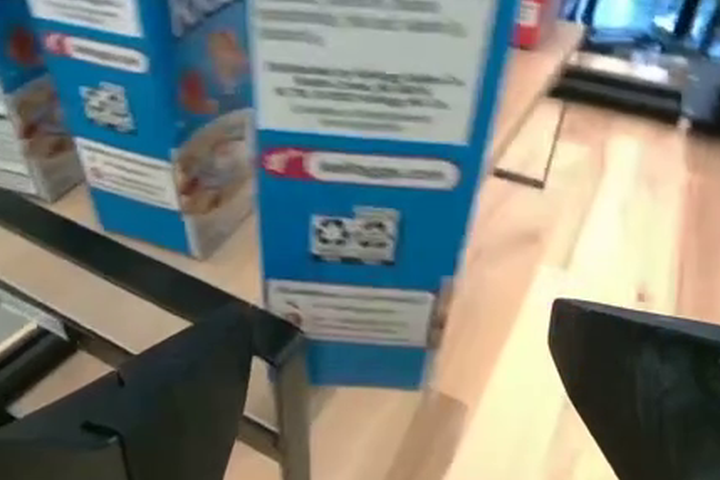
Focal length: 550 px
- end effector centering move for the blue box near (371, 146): left 1 cm and up 4 cm
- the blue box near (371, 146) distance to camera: 10 cm
